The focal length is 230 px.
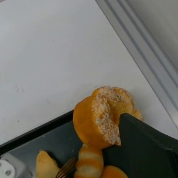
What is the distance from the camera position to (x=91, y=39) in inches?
23.89

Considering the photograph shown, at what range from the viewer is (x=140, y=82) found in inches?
21.99

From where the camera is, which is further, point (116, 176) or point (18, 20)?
point (18, 20)

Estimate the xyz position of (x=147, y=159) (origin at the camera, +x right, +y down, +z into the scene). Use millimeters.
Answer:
(25, 30, 102)

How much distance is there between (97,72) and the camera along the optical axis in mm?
574

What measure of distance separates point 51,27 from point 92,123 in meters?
0.335

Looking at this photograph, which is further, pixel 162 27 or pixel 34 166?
pixel 162 27

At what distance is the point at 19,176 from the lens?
259mm

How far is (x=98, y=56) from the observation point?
1.932ft

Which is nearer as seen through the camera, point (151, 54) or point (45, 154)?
point (45, 154)

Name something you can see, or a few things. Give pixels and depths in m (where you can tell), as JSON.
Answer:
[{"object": "metal rail", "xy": [149, 61], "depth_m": 0.583}, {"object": "sugared ring", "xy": [102, 116]}]

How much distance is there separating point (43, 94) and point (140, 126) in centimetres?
46.7

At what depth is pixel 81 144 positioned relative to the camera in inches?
20.33

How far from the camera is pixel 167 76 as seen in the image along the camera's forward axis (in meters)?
0.567

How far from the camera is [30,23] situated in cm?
63.7

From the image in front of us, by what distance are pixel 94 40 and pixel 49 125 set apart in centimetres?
24.8

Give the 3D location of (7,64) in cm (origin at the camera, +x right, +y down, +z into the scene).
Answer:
(-22.0, -6.7, 59.9)

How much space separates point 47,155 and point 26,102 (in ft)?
0.488
